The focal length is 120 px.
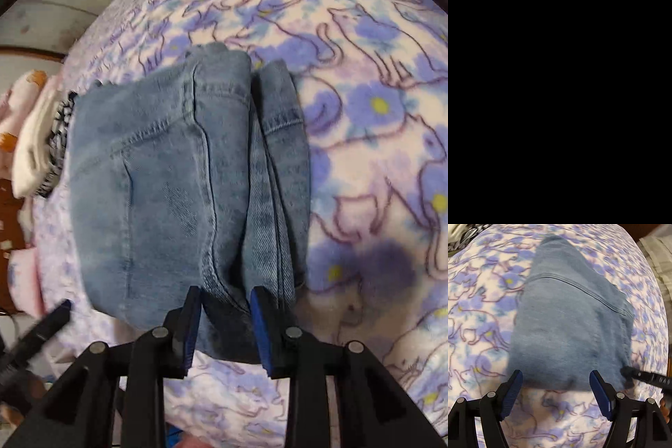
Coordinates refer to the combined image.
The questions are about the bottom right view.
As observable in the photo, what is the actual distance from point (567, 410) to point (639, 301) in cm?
42.6

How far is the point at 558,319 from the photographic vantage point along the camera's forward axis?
0.530 ft

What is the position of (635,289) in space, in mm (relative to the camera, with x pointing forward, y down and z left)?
(350, -185, -294)

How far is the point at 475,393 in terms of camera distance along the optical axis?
14.3cm

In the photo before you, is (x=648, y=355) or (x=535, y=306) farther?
(x=648, y=355)

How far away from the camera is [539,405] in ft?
0.588

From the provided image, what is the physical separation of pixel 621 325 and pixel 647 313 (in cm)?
25.9

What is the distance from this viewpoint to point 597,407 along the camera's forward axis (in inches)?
8.56

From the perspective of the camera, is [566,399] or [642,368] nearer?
[566,399]

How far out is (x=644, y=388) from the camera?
0.297m

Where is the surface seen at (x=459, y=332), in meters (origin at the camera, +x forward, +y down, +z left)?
(0.150, -0.009, 0.183)

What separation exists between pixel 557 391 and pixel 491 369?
125 mm

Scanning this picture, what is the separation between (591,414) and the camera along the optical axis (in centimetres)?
20.9

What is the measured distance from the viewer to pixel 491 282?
184mm

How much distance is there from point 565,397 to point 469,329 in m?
0.221

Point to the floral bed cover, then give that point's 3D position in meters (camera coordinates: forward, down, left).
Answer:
(461, 320), at (0.155, -0.032, 0.182)

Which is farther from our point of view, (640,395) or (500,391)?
(640,395)

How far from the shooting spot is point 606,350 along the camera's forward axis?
198 mm
